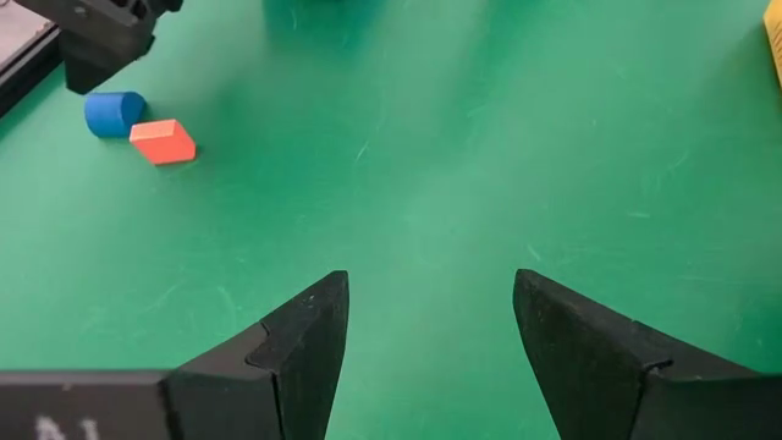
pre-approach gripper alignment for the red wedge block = left: 17.4 centimeters and up: 1.4 centimeters
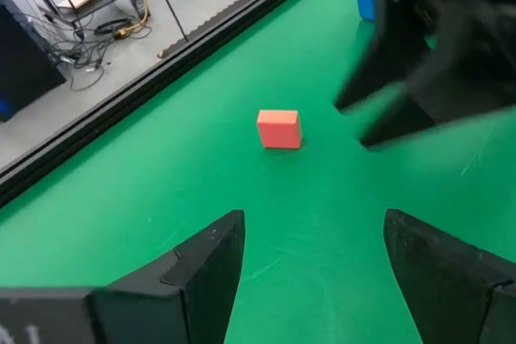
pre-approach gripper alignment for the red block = left: 1.5 centimeters and up: 0.6 centimeters
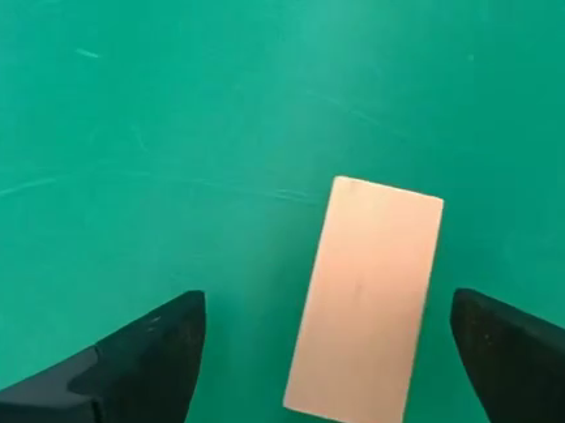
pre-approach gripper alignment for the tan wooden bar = right: 0.8 centimeters and up: 0.6 centimeters
